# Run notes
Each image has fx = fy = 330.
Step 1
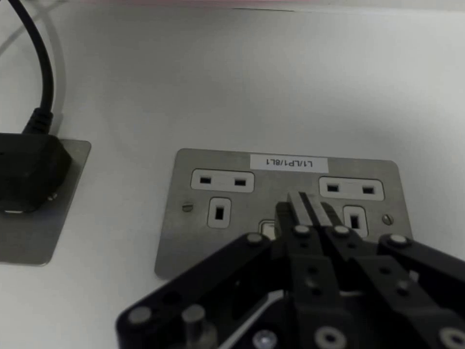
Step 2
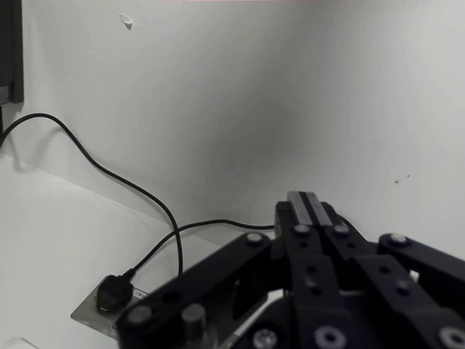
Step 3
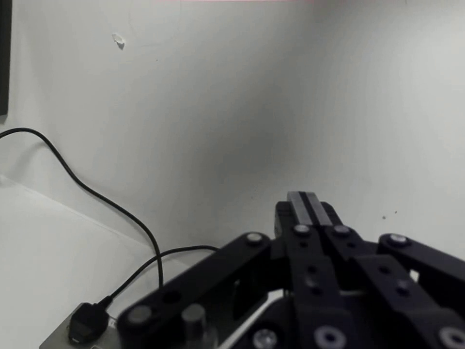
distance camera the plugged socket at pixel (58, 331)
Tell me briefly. It's roughly 45.8 cm from the lens.
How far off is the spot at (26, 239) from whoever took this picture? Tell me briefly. Around 57.2 cm.
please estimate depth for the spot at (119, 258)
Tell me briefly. Looks like 60.3 cm.
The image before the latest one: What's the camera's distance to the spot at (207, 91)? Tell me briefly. I'd estimate 53.4 cm.
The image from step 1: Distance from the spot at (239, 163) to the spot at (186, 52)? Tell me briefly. Around 11.7 cm, point to point.
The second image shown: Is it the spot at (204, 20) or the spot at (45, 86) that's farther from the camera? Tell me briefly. The spot at (45, 86) is further away.
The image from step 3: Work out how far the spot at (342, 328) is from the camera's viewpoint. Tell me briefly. 7.3 cm, roughly.
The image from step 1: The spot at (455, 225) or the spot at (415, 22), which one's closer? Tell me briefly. Looks like the spot at (455, 225).
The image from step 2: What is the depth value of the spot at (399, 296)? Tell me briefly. The spot at (399, 296) sits about 8.4 cm away.
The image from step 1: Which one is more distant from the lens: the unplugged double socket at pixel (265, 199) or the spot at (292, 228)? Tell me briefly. The unplugged double socket at pixel (265, 199), it's more distant.
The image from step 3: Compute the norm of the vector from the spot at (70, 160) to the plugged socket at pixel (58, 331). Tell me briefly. 30.0 cm or so.
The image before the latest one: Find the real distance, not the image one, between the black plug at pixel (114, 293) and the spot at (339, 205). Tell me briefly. Around 37.3 cm, point to point.
